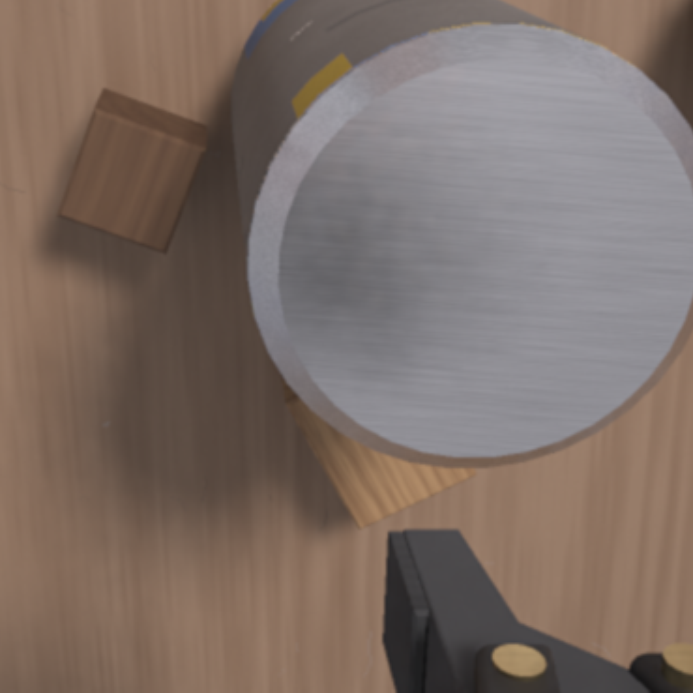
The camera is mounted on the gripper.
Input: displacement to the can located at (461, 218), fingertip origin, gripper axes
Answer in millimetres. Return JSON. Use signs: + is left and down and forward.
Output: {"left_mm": -37, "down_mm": -33, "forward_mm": 37}
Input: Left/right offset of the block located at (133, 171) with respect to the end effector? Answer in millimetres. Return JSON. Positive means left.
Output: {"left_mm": 12}
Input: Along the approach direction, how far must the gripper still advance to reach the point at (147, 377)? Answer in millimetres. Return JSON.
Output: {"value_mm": 162}
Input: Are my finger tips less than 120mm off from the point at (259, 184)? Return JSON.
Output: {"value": true}
